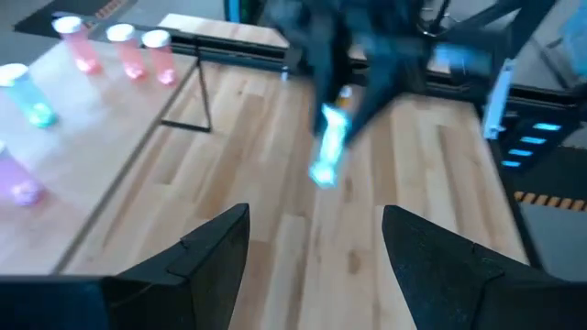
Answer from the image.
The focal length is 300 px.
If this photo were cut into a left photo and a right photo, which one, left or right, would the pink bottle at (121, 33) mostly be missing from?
Right

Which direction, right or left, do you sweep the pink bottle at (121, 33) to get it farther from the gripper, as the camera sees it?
Left

